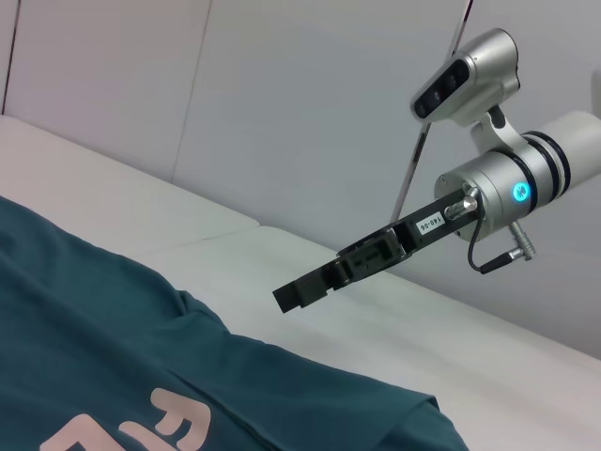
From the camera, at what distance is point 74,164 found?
2.964 ft

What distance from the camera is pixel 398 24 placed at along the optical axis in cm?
79.0

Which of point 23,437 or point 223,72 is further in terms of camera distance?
point 223,72

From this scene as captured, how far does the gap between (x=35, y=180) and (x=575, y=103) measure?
0.70 m

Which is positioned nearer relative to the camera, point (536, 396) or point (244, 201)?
point (536, 396)

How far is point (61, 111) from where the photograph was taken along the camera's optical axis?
105.1 cm

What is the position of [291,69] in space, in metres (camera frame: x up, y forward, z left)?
(0.242, 0.862, 0.004)

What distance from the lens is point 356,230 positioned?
862 mm

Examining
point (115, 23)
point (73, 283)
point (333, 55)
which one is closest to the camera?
point (73, 283)

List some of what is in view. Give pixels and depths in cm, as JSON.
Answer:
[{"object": "grey wall", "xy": [283, 93], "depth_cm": 87.5}, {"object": "shirt", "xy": [93, 347], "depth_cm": 40.0}]

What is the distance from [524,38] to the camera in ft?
2.41

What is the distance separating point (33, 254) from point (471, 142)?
0.56 meters

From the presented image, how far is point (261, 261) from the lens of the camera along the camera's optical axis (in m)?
0.73

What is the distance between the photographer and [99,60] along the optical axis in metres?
1.00

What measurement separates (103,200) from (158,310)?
0.33m

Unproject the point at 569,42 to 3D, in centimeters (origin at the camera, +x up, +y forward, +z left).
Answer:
(23.2, 71.6, -34.1)

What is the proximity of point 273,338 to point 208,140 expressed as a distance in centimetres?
49.9

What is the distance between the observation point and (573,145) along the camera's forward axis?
0.46m
